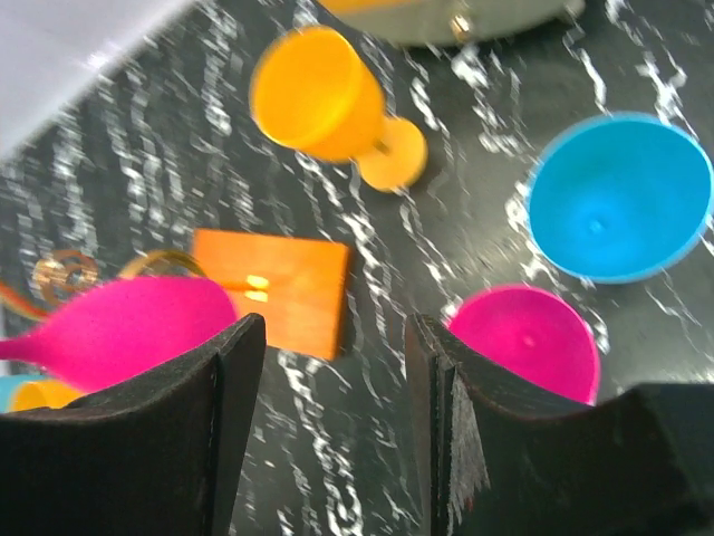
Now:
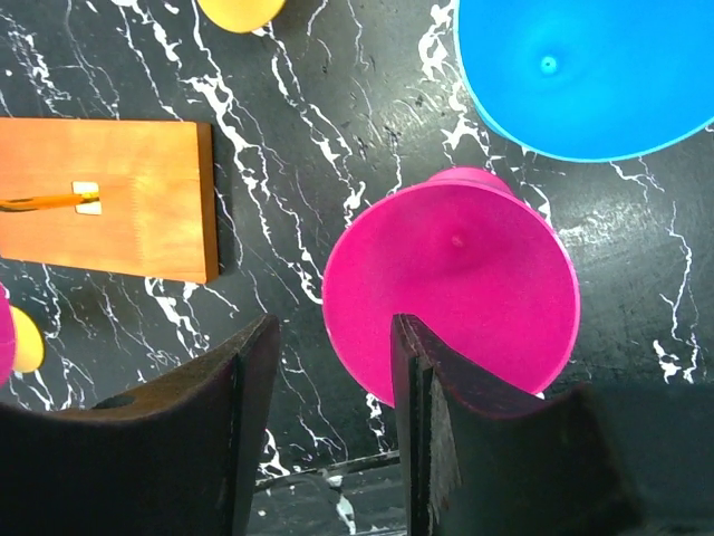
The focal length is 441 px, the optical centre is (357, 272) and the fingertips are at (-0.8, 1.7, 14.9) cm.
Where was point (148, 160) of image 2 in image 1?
[306, 266]
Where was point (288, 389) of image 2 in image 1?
[379, 460]
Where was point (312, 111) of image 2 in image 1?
[428, 244]
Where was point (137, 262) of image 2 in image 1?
[282, 338]
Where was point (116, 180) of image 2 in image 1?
[281, 278]
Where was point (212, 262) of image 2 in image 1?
[337, 345]
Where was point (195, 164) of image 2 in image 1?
[338, 272]
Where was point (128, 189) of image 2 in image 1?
[288, 285]
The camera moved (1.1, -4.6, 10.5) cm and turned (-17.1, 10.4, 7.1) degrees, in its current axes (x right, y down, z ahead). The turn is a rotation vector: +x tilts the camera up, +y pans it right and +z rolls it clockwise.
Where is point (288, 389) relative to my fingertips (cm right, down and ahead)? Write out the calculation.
In image 1: (379, 460)
Lens distortion: small
Without the rotation = (379, 460) rotated by (17.1, -10.4, -7.1) degrees = (313, 320)
Parallax in y = 320 - 389 = -69 px
Pixels from centre = 320 - 272 = 48 px
Depth = (focal length * move down - pixels from centre * move ahead) / parallax = (441 * (-4.6) - 48 * 10.5) / (-69) = (-2028.6 - 504) / (-69) = -2532.6 / (-69) = 36.7 cm
Right of the camera = (x - centre x) * depth / focal length = (288 - 357) * 36.7 / 441 = -5.7 cm
Down from the camera = (y - centre y) * depth / focal length = (389 - 272) * 36.7 / 441 = 9.7 cm
From the fingertips = (right, down, depth) - fingertips = (-5.7, 9.7, 36.7) - (-0.8, 1.7, 14.9) = (-4.9, 8.0, 21.8) cm
Between the fingers? no
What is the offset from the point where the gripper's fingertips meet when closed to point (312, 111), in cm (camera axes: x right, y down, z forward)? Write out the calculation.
In image 1: (428, 244)
Lens distortion: small
Without the rotation = (428, 244) rotated by (17.1, -10.4, -7.1) degrees = (336, 102)
Parallax in x = 336 - 312 = 24 px
Pixels from centre = 336 - 357 = -21 px
Depth = (focal length * move right - pixels from centre * move ahead) / parallax = (441 * 1.1 - (-21) * 10.5) / 24 = (485.1 - (-220.5)) / 24 = 705.6 / 24 = 29.4 cm
Right of the camera = (x - centre x) * depth / focal length = (312 - 357) * 29.4 / 441 = -3.0 cm
Down from the camera = (y - centre y) * depth / focal length = (111 - 272) * 29.4 / 441 = -10.7 cm
From the fingertips = (right, down, depth) - fingertips = (-3.0, -10.7, 29.4) - (-0.8, 1.7, 14.9) = (-2.2, -12.4, 14.5) cm
Between the fingers? no
